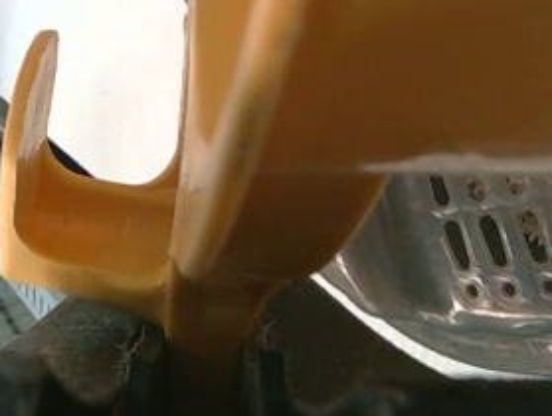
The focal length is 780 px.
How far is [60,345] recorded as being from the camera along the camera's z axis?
83mm

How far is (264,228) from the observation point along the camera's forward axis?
0.272 ft

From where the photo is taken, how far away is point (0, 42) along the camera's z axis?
0.511 metres

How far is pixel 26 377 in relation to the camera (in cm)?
3.5

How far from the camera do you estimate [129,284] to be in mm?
94

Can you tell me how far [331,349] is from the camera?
8.2 cm

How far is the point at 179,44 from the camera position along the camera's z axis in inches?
14.50
